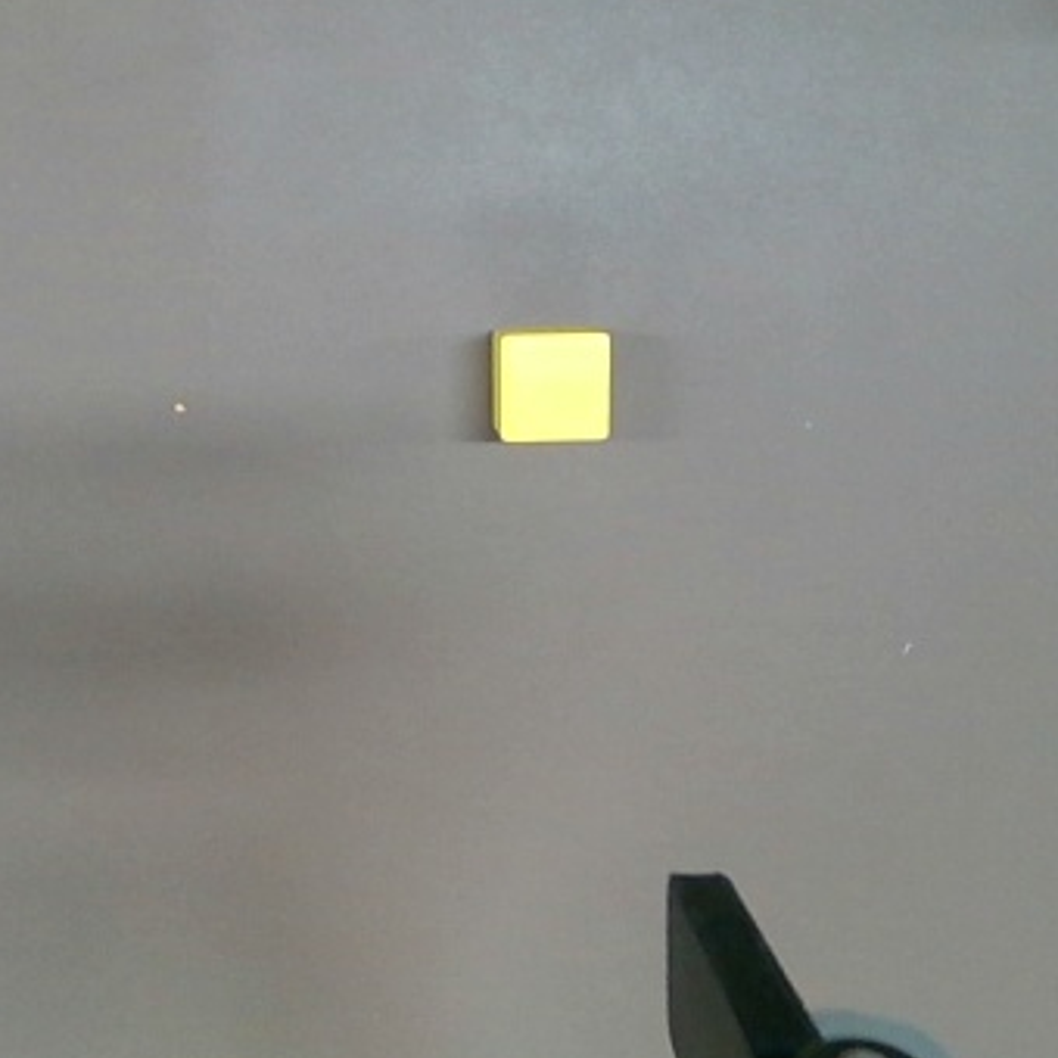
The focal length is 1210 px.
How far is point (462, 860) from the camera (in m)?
0.640
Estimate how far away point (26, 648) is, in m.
0.621
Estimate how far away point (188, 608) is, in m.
0.617
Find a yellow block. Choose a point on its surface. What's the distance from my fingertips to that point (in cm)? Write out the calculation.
Where the fingertips would meet: at (313, 900), depth ≈ 16.4 cm
Yellow block: at (549, 371), depth ≈ 55.0 cm
Forward = object depth - fingertip depth = 55.0 - 16.4 = 38.6 cm
Right of the fingertips ≈ 8.2 cm
Down from the fingertips ≈ -10.1 cm
Straight-line distance = √(forward² + right² + down²) = √(38.6² + 8.2² + (-10.1)²) = 40.7 cm
